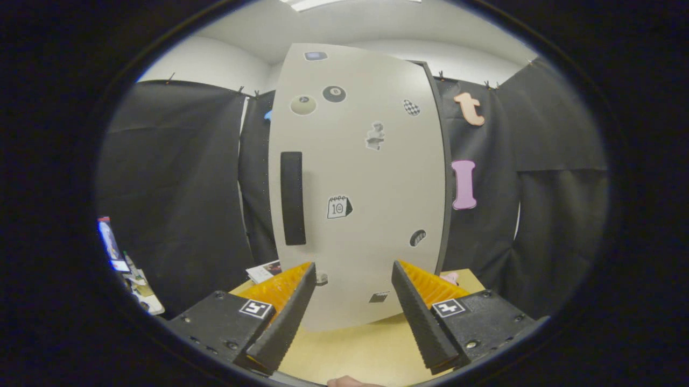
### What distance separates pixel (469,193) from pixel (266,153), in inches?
47.9 inches or so.

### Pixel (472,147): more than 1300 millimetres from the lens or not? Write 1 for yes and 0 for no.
0

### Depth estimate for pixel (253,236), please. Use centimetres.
99.5 centimetres or so.

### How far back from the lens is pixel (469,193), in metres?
The depth is 0.797 metres.

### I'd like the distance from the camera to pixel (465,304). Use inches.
About 2.4 inches.

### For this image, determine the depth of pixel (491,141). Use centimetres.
71.4 centimetres.

